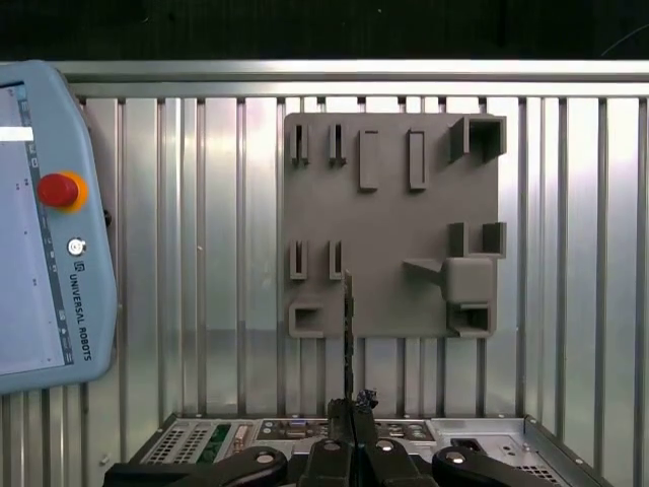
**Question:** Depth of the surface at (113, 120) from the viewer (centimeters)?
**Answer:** 39.3

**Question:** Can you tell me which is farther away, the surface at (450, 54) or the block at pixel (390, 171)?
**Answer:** surface at (450, 54)

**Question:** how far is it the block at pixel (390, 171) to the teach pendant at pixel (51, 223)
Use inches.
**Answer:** 12.4

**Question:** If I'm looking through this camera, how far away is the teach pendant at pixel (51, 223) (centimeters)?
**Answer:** 35.8

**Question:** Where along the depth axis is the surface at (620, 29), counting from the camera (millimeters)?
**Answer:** 1193

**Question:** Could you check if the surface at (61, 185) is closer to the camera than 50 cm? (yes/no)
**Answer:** yes

